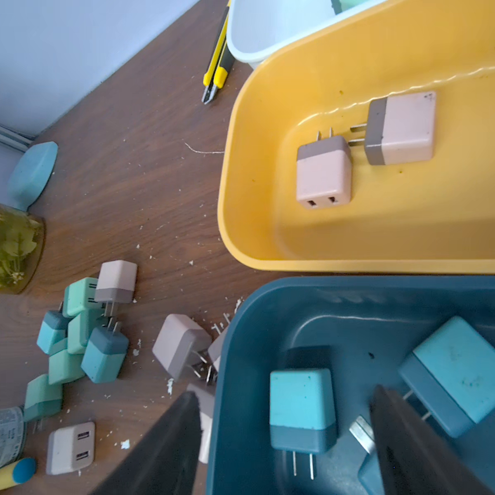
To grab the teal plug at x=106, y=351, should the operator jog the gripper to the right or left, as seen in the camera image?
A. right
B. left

B

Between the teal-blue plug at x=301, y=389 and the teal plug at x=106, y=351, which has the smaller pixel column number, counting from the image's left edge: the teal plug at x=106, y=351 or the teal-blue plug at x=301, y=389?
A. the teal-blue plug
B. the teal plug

B

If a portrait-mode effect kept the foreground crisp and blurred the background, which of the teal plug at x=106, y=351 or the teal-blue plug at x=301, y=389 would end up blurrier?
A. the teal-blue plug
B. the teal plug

B

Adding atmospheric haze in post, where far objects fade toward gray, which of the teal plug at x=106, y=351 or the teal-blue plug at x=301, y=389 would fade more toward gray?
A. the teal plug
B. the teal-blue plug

A

